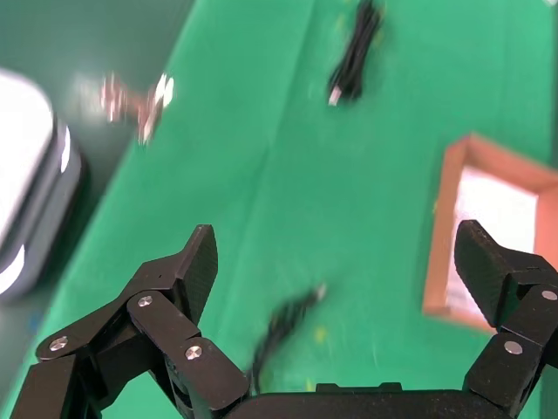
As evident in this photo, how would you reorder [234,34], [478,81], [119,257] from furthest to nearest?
1. [478,81]
2. [234,34]
3. [119,257]

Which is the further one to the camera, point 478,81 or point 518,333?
point 478,81

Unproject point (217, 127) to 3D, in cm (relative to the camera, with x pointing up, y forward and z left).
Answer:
(9.9, 46.5, 7.3)

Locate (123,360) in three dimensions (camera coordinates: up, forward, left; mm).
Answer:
(-38, 98, 39)

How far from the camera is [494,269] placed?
0.374 ft

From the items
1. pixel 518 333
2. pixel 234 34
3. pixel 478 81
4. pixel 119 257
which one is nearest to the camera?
pixel 518 333

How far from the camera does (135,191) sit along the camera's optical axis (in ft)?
1.389

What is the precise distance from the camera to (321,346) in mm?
433

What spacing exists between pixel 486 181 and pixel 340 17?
1.061 ft

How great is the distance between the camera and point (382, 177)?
1.661 feet

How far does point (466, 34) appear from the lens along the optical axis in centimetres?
61.3

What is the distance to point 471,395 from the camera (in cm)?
6.5

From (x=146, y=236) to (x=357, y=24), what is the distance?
1.379 feet

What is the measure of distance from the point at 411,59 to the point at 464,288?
1.141ft

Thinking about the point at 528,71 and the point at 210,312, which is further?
the point at 528,71

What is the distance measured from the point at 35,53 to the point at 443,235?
1.727ft

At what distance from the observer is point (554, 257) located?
0.500 m

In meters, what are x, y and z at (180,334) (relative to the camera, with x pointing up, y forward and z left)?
(-0.029, 0.089, 0.022)

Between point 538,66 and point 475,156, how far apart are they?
0.909 ft

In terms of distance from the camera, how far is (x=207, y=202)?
440 millimetres

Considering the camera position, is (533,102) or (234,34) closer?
(234,34)

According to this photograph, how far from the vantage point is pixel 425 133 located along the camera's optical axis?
0.542 metres

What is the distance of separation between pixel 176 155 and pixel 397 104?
31.7 cm
